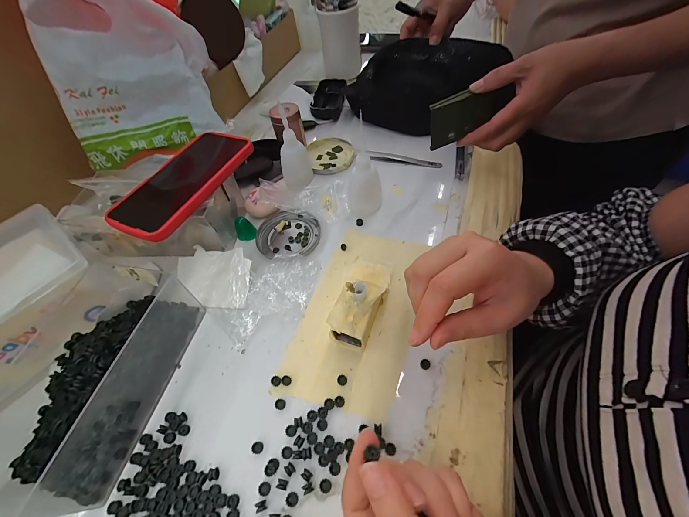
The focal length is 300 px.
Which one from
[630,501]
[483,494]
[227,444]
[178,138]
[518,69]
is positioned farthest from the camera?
[178,138]

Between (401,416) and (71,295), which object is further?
(71,295)

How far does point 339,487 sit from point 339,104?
1.867 feet

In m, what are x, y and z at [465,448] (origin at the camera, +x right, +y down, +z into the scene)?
(0.094, 0.147, 0.229)

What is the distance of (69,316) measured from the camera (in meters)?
0.289

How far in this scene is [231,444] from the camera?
246mm

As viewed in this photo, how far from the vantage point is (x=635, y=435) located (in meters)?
0.181

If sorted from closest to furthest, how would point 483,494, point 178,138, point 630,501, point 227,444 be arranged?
1. point 630,501
2. point 483,494
3. point 227,444
4. point 178,138

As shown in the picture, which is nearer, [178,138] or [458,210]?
[458,210]

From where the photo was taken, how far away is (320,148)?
47.9cm

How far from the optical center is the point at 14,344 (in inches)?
10.43

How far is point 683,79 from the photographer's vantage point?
0.374 metres

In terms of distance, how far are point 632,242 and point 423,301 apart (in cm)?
26.2

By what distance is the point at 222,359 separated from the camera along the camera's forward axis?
290 mm

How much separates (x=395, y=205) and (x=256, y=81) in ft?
1.277

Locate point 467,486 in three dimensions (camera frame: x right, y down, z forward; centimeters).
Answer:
(9.0, 16.5, 21.4)

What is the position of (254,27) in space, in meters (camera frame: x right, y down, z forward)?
(-0.175, -0.449, 0.574)

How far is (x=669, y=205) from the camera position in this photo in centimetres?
27.2

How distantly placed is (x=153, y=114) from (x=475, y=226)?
1.534 ft

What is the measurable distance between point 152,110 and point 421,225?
1.343 feet

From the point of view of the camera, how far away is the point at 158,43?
16.14 inches

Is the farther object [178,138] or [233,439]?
[178,138]

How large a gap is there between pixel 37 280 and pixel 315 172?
0.326 meters
